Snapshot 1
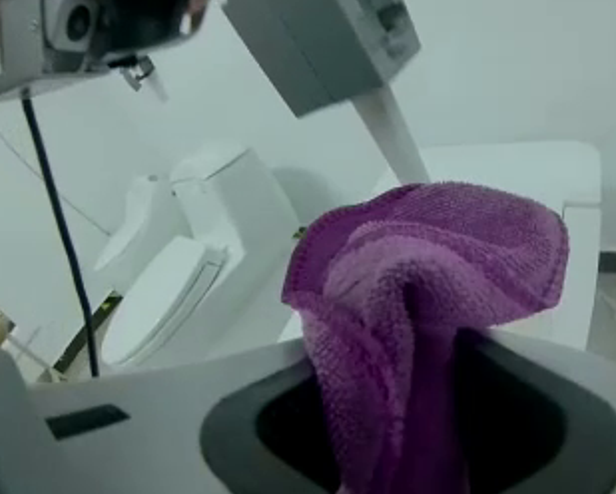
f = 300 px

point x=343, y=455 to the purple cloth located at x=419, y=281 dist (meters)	0.058
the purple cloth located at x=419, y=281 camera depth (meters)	0.081
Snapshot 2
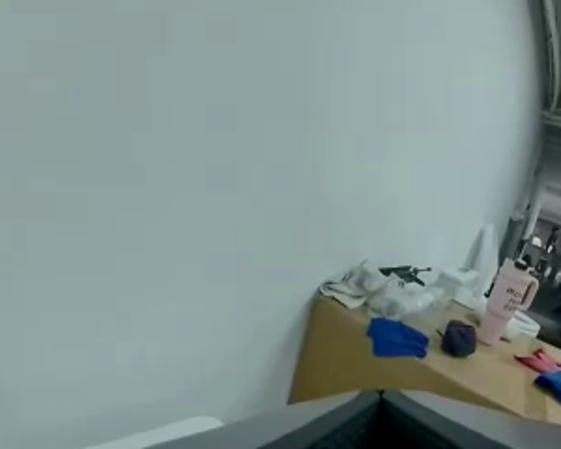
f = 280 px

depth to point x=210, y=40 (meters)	0.408
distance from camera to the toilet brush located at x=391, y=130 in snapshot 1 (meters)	0.137
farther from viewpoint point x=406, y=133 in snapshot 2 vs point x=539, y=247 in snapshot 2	point x=539, y=247 in snapshot 2
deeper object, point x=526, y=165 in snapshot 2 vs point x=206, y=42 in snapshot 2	point x=526, y=165 in snapshot 2
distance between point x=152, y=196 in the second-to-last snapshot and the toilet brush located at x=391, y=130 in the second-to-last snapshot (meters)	1.768
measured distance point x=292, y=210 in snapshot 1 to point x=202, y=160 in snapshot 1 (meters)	0.311
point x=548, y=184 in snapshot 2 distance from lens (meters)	2.946
